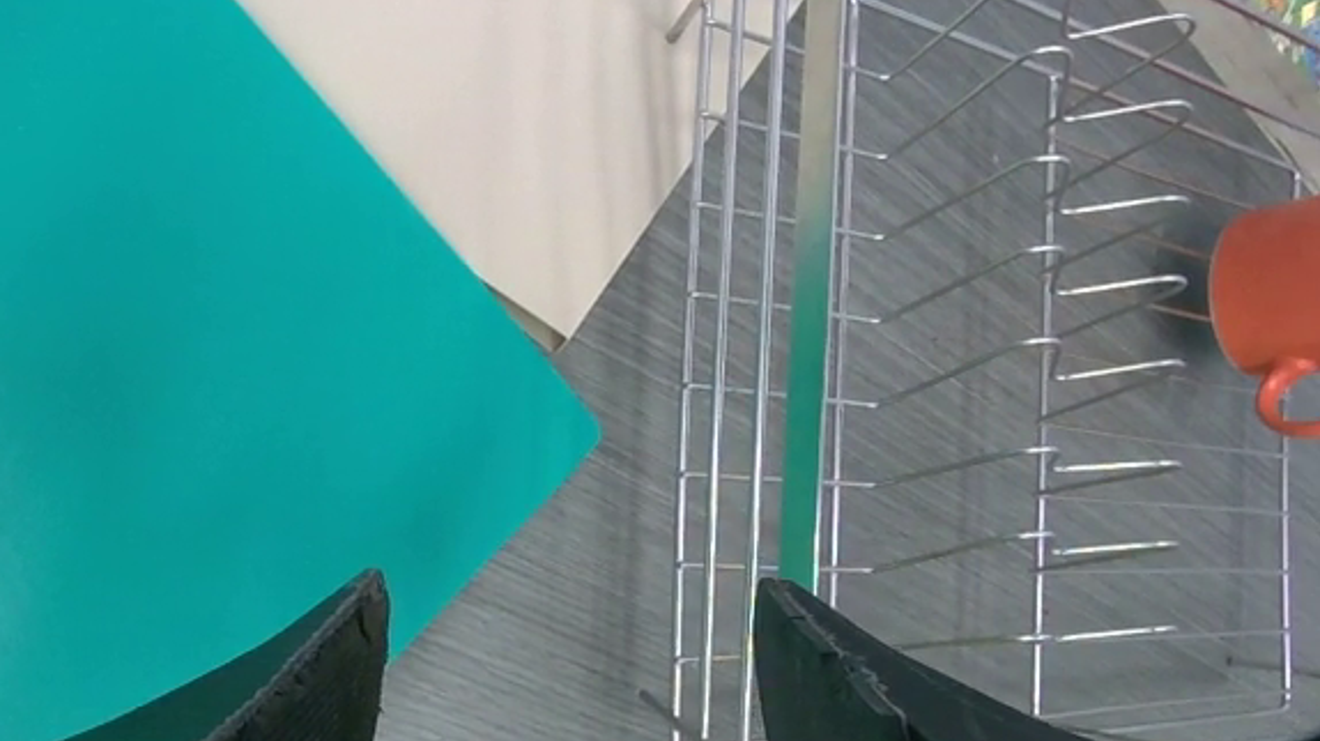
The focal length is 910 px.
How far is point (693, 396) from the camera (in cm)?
33.6
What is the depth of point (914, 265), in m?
0.382
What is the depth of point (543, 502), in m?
0.307
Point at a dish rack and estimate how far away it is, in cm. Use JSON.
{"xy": [1019, 472], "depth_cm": 40.8}
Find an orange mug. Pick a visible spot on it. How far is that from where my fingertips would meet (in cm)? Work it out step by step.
Where the fingertips would meet: pixel (579, 601), depth ≈ 14.9 cm
Orange mug: pixel (1275, 254), depth ≈ 40.2 cm
Forward = object depth - fingertip depth = 40.2 - 14.9 = 25.3 cm
Right of the fingertips ≈ 30.7 cm
Down from the fingertips ≈ -12.5 cm
Distance = √(forward² + right² + down²) = √(25.3² + 30.7² + (-12.5)²) = 41.7 cm
